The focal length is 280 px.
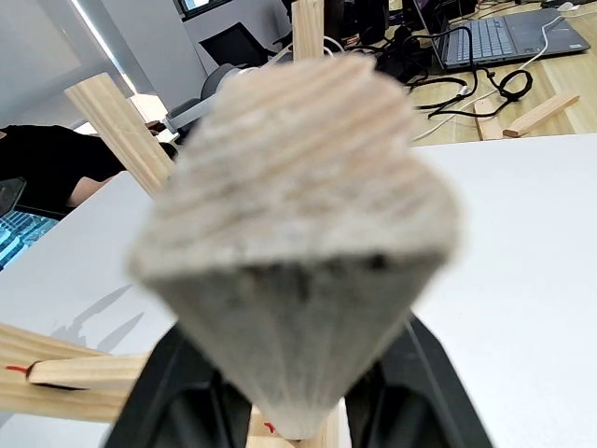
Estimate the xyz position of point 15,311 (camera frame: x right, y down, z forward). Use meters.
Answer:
(-0.420, 0.106, 0.415)

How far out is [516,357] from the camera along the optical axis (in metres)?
0.19

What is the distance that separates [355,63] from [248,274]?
0.171 ft

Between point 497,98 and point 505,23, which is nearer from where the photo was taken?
point 497,98

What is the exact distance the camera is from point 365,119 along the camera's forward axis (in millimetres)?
52

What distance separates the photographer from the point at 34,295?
42.6 centimetres

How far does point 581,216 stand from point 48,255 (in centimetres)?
73.7

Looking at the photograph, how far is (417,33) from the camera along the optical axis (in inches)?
24.93

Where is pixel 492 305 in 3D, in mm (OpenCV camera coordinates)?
(150, 51, 220)

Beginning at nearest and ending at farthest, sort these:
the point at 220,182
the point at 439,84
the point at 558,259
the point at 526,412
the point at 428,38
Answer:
the point at 220,182 → the point at 526,412 → the point at 558,259 → the point at 439,84 → the point at 428,38

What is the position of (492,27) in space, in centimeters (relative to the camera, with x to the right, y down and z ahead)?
(38.3, -42.0, 55.5)

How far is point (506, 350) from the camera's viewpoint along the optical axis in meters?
0.20

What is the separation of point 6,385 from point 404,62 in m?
0.71

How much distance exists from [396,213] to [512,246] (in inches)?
10.32

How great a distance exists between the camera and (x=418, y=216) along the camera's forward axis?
0.145 ft

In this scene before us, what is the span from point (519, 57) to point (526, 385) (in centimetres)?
52.6

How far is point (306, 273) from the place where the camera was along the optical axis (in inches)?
1.68

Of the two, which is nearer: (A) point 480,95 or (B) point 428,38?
(A) point 480,95

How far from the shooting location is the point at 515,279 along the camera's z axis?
22.7 cm

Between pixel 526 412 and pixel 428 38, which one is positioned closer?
pixel 526 412

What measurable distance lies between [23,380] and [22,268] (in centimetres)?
52.4

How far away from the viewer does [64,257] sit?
18.80 inches

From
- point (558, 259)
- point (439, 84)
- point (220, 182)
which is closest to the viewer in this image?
point (220, 182)
